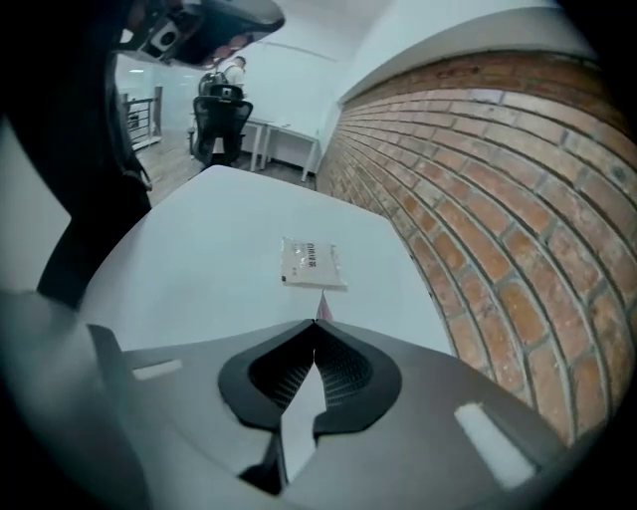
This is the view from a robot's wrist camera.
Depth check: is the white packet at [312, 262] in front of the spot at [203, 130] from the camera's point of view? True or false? true
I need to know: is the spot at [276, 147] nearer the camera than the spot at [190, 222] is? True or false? false
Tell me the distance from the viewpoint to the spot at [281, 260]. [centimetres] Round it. about 22 centimetres
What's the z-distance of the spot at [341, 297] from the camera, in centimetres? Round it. about 21 centimetres
